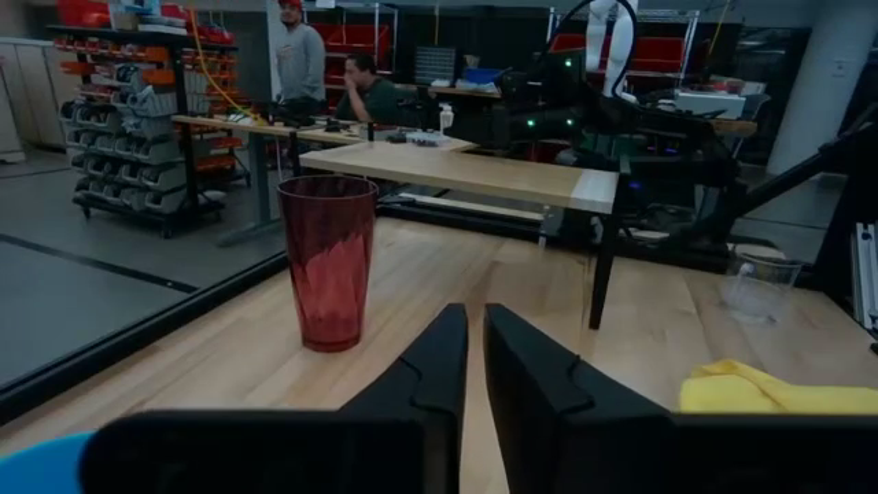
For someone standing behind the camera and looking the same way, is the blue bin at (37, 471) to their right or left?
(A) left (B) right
(A)
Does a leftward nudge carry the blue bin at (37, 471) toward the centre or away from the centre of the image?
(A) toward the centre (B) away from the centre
(B)
